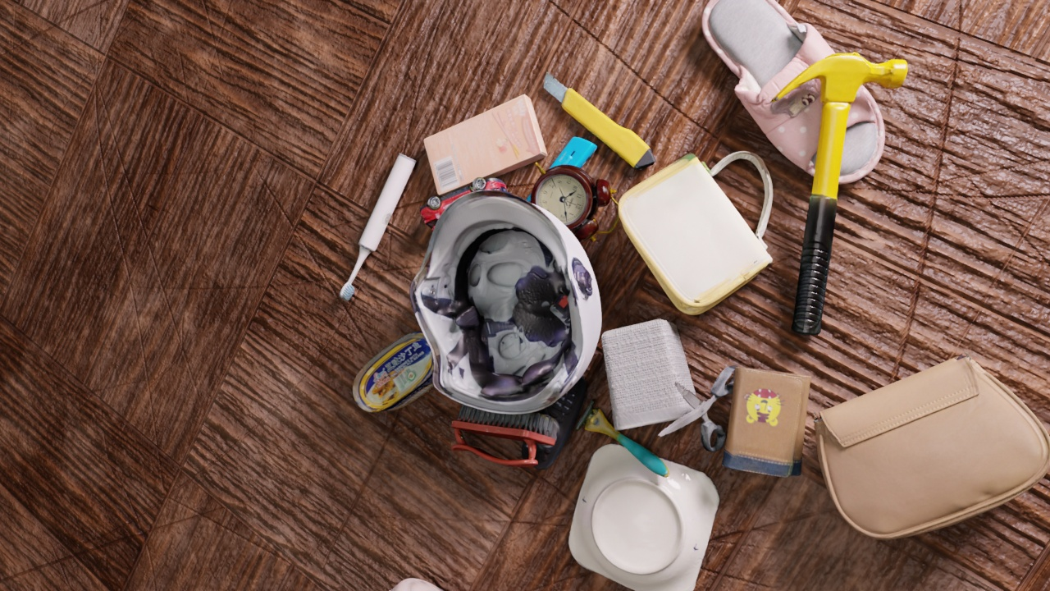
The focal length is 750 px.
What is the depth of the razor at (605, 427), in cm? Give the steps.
Opposite edges: (582, 418), (668, 471)
True span across the line of sight ≈ 12.1 cm
Apparent span = sqrt((668 - 582)^2 + (471 - 418)^2) = 101 px
Depth = focal length * true span / apparent span = 750 * 12.1 / 101 = 89.9 cm
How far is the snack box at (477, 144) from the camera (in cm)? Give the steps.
Opposite edges: (430, 167), (540, 126)
True span across the line of sight ≈ 15.5 cm
Apparent span = sqrt((540 - 430)^2 + (167 - 126)^2) = 117 px
Depth = focal length * true span / apparent span = 750 * 15.5 / 117 = 99.4 cm
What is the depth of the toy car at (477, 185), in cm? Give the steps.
Opposite edges: (421, 217), (500, 179)
True span across the line of sight ≈ 11.6 cm
Apparent span = sqrt((500 - 421)^2 + (217 - 179)^2) = 88 px
Depth = focal length * true span / apparent span = 750 * 11.6 / 88 = 98.9 cm
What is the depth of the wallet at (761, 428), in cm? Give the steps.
Opposite edges: (774, 371), (759, 474)
True span across the line of sight ≈ 11.6 cm
Apparent span = sqrt((774 - 759)^2 + (474 - 371)^2) = 104 px
Depth = focal length * true span / apparent span = 750 * 11.6 / 104 = 83.7 cm
